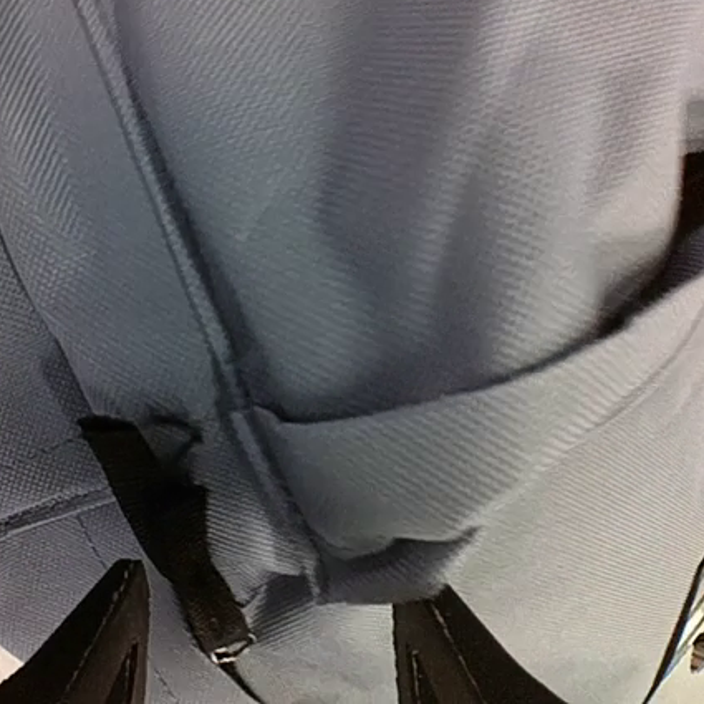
Need to know: does aligning with the short black strap at x=153, y=507 require a leftward move of the jaws? Answer: Yes
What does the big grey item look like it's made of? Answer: Woven fabric
What's the image-vertical offset of the short black strap at x=153, y=507 from the gripper's line in the wrist camera? Report lengths in cm. Answer: 0.5 cm up
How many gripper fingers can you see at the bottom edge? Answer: Two
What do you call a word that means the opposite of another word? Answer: An antonym
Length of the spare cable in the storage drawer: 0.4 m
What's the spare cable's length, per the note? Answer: 0.4 m
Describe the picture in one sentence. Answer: A close-up of grey ribbed fabric with seams, an open pocket-like fold and a short black strap, with two dark gripper fingers at the bottom edge.
